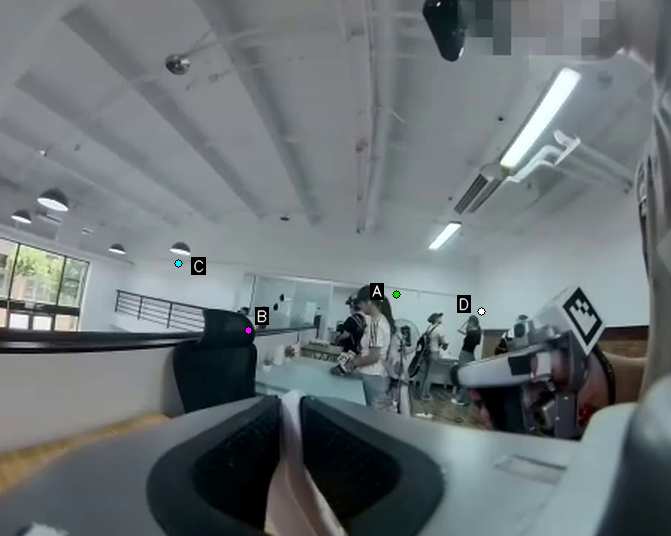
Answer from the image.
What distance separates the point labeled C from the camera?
Somewhere near 5.65 m.

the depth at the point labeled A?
Roughly 5.39 m.

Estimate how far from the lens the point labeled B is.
Around 1.06 m.

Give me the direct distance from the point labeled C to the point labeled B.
About 6.20 m apart.

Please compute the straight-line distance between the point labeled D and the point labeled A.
Roughly 2.01 m in a straight line.

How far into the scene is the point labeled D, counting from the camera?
Somewhere near 4.82 m.

